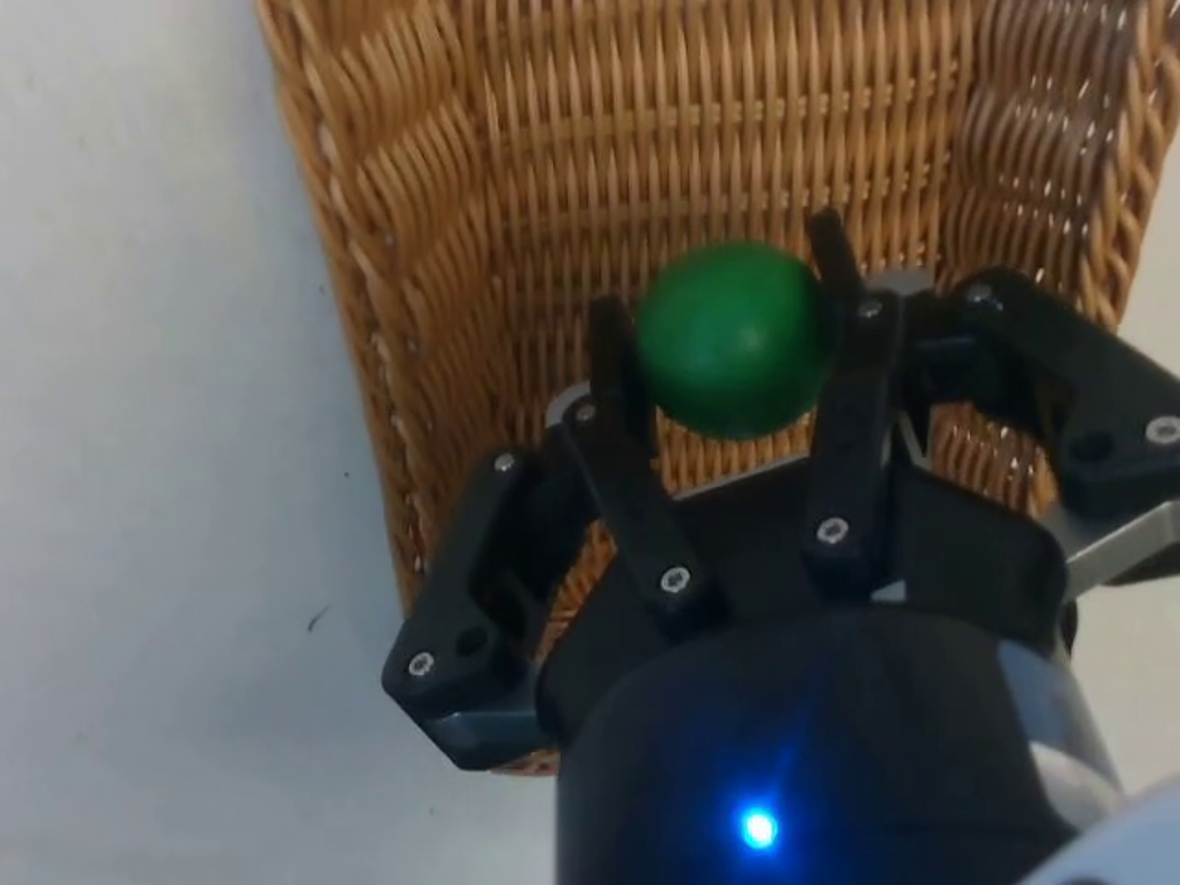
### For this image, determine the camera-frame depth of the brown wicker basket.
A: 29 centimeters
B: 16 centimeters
A: 29 centimeters

